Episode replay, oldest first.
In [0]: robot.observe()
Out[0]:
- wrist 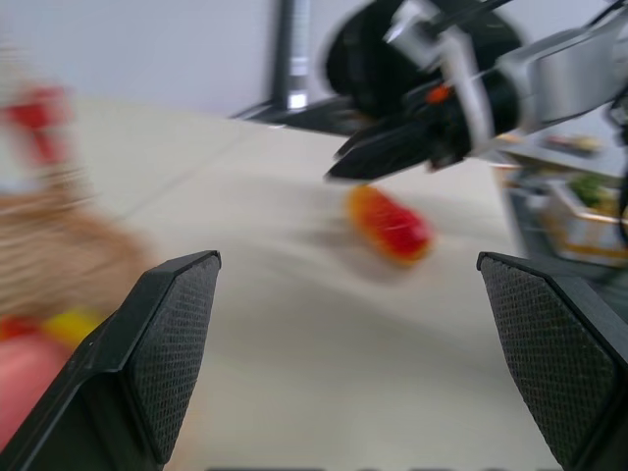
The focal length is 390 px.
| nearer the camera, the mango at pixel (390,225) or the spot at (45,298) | the spot at (45,298) |
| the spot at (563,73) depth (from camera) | 23 cm |
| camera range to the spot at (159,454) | 7 cm |
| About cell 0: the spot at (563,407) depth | 7 cm |
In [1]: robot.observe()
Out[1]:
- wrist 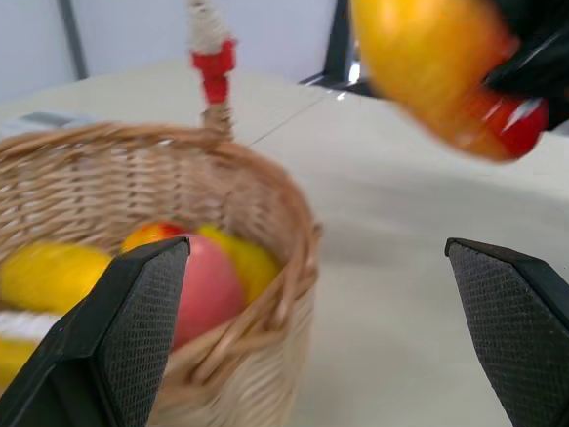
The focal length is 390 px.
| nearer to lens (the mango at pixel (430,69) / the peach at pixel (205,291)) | the mango |
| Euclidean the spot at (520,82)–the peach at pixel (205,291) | 15 cm |
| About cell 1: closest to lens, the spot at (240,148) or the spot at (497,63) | the spot at (497,63) |
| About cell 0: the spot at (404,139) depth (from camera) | 25 cm |
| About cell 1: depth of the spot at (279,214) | 22 cm |
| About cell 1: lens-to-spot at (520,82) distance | 13 cm |
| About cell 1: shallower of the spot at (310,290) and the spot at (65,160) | the spot at (310,290) |
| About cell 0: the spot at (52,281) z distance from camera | 20 cm |
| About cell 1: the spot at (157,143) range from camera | 24 cm |
